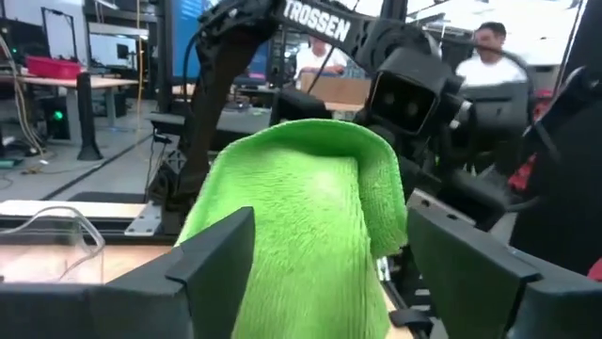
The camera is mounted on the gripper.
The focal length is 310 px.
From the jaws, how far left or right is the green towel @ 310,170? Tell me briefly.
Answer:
7 mm left or so.
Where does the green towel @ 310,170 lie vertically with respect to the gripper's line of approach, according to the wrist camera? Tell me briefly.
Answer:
5 mm up in the wrist view.
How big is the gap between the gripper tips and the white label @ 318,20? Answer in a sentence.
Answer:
That's about 315 mm.
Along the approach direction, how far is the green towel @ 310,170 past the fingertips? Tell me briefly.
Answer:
Close to 43 mm.
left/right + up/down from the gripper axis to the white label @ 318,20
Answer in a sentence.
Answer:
It's 6 mm right and 102 mm up in the gripper's frame.
